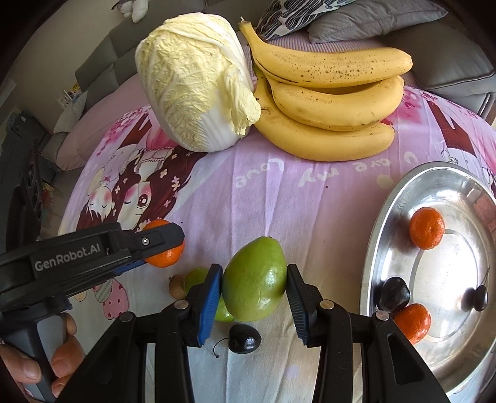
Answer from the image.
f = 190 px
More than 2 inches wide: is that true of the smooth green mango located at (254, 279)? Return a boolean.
false
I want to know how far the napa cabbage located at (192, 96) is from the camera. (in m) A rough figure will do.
0.12 meters
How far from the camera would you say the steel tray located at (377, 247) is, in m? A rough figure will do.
0.11 meters
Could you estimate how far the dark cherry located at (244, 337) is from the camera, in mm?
130 millimeters
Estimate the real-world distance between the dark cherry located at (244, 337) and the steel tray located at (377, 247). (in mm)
121 millimeters
